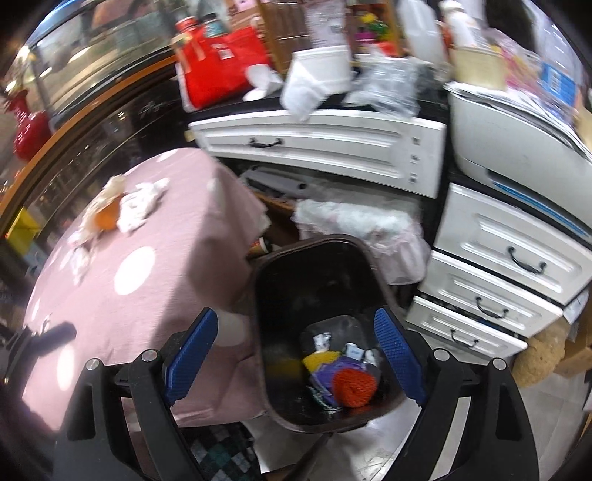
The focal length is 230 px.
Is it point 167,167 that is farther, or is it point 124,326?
point 167,167

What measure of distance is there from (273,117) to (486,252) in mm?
535

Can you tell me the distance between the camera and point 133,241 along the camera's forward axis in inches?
9.83

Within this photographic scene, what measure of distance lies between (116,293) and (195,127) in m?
0.662

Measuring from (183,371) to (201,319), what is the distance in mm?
30

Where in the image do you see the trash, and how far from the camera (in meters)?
[122, 209], 0.263 meters

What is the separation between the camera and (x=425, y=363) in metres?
0.067

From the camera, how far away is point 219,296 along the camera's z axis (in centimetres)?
25.2

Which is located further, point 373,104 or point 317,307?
point 317,307

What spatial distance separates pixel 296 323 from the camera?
21.85 inches

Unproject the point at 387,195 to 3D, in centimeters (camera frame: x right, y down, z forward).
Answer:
(21.3, -12.6, 49.9)

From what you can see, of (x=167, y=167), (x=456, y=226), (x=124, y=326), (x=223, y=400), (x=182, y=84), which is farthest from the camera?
(x=182, y=84)

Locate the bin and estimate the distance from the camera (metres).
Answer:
(266, 355), 0.304 metres

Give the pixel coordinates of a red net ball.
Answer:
(353, 387)

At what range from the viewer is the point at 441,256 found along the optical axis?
42.9cm

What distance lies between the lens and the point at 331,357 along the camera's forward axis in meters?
0.497

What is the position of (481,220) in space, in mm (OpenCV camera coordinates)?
(337, -51, 312)

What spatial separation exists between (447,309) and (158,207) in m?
0.692

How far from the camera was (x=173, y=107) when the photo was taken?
1004 mm

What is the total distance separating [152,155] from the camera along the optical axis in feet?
3.569
